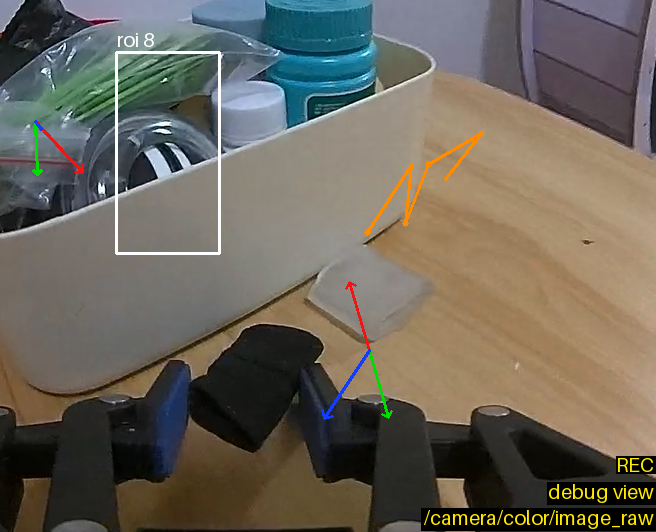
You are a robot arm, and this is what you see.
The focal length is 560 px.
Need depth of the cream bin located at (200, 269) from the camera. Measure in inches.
6.5 in.

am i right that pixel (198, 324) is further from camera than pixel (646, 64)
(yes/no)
No.

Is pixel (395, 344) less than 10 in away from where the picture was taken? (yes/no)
Yes.

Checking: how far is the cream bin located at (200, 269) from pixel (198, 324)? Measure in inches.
1.0 in.

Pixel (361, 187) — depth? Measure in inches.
7.9 in.

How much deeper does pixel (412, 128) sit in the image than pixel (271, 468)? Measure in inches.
2.1 in.

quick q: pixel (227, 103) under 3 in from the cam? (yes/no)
No.

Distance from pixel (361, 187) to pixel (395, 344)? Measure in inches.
2.3 in.

